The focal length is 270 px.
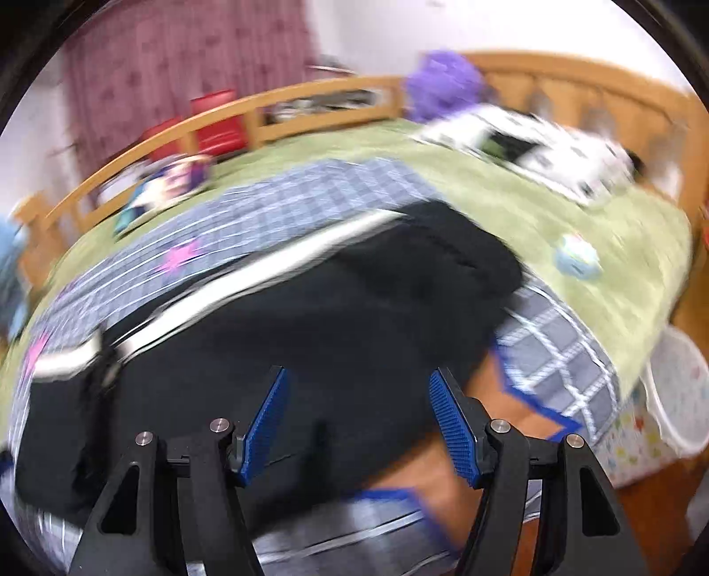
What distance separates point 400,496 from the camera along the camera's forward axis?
0.124 m

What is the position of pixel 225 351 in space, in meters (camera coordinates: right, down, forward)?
(-0.111, 0.040, 0.205)

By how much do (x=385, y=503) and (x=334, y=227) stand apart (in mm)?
248

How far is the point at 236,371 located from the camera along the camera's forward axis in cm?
18.9

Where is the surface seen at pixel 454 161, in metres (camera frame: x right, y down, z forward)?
(0.236, -0.347, 0.586)

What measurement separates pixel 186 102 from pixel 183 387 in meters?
2.422

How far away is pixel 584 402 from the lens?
0.141 m

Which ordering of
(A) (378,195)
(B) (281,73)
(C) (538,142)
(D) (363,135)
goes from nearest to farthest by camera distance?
(A) (378,195)
(C) (538,142)
(D) (363,135)
(B) (281,73)

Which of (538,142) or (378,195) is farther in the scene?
(538,142)

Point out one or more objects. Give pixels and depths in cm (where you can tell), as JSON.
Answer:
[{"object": "black pants", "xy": [355, 310], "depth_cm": 20.4}, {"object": "white basket", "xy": [678, 395]}]

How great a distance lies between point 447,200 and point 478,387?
1.040 ft

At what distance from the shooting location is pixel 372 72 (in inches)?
56.97

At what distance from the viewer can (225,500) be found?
0.143ft

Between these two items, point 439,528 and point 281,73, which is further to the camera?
point 281,73

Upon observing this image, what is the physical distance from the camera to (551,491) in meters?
0.048

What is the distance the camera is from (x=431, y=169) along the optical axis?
54.9 centimetres

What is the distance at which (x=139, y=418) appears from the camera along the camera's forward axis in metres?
0.155

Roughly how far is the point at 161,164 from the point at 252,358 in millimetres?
2036
